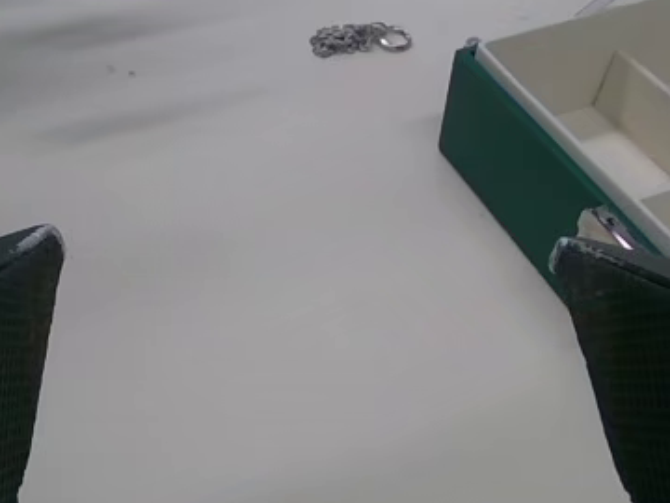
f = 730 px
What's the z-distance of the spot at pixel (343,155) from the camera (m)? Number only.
0.344
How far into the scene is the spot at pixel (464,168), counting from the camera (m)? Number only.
0.331
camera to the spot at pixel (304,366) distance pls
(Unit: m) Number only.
0.271
